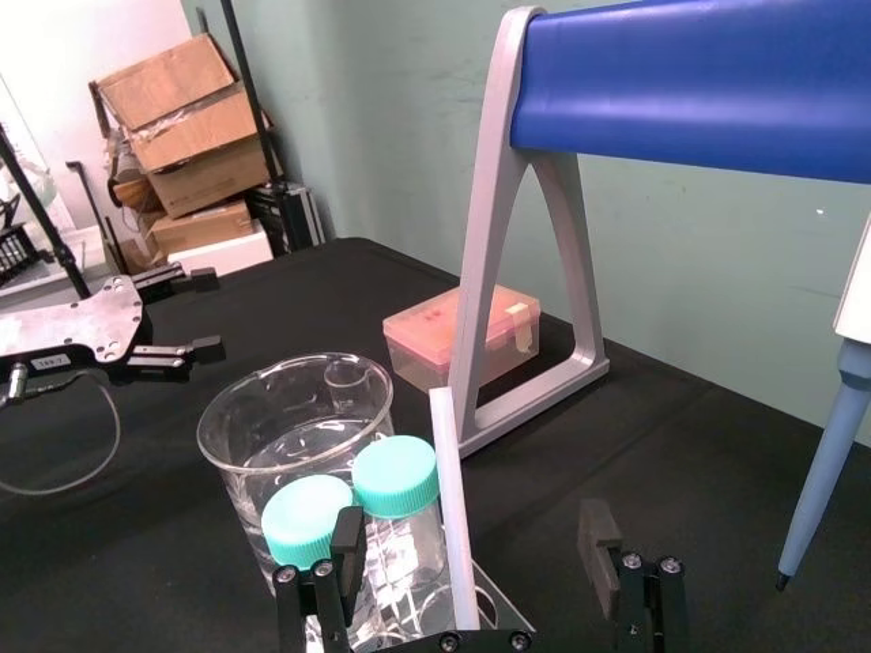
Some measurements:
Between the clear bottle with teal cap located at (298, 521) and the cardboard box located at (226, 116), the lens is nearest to the clear bottle with teal cap.
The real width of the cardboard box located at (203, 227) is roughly 10.3cm.
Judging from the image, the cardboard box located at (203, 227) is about 31.3cm long.
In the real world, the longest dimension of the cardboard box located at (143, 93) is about 36.0cm.
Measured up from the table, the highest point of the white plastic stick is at 17.2cm.
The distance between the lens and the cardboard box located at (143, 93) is 157.7cm.
